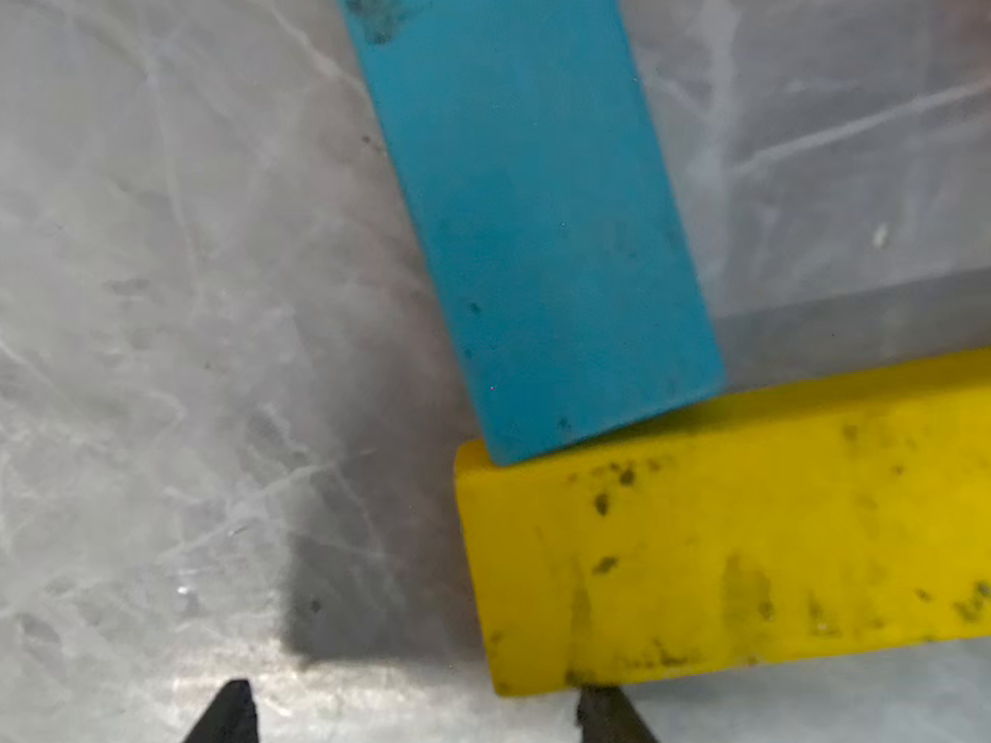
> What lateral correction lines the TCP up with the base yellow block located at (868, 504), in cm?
right by 5.3
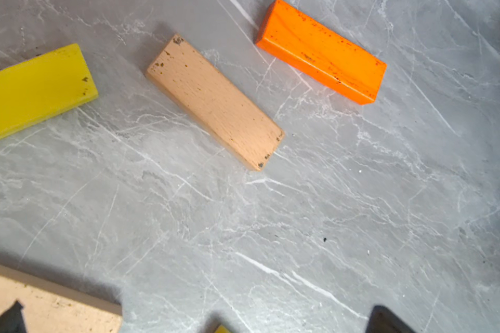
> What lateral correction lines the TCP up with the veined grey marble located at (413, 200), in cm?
right by 15.6
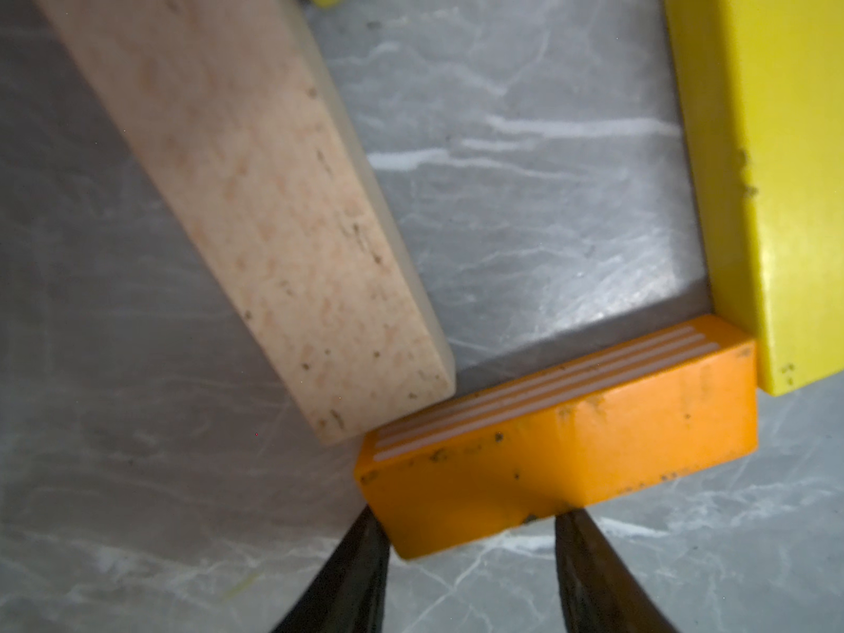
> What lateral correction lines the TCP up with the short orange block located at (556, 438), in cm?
right by 1.7
